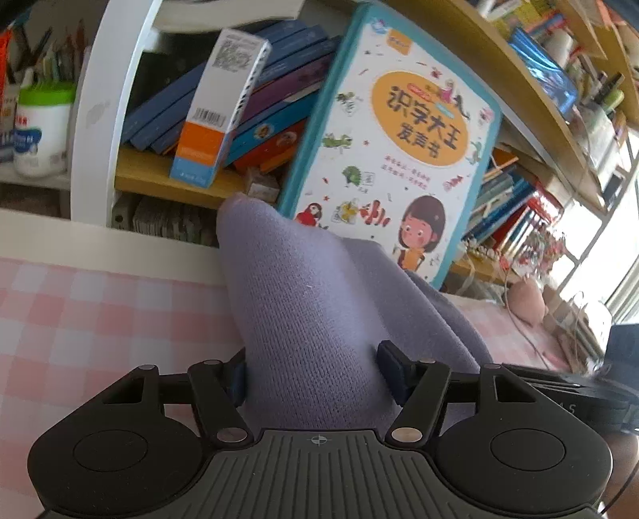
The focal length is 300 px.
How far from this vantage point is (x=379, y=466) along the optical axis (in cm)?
5.0

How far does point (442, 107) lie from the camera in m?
0.27

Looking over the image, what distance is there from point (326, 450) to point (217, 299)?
0.17 metres

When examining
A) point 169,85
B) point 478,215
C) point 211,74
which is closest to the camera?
point 211,74

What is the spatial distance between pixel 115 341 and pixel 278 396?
111 millimetres

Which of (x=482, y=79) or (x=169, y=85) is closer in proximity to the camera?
(x=169, y=85)

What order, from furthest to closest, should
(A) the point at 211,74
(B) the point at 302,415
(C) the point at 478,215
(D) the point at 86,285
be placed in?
(C) the point at 478,215
(A) the point at 211,74
(D) the point at 86,285
(B) the point at 302,415

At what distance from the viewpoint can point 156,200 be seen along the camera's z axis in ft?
0.90

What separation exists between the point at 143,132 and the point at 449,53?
385mm

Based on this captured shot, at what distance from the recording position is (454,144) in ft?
0.97

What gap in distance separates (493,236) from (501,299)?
0.409ft

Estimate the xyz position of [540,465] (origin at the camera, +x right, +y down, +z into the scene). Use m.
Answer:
(0.046, 0.040, 0.040)

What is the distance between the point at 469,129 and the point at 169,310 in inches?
14.27

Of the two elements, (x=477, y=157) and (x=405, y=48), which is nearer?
(x=405, y=48)

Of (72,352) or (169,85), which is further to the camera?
(169,85)

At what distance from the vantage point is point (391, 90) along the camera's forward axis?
24.3cm

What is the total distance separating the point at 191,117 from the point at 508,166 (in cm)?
47.4

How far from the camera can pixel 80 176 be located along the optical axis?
17.5 cm

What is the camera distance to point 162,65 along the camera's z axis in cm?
20.3

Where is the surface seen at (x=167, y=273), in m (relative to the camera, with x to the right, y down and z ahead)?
(-0.116, -0.002, 0.206)

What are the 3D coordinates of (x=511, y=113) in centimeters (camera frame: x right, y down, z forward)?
(32.0, -27.1, 36.9)

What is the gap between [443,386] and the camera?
0.08 meters

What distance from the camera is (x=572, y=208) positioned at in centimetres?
54.1
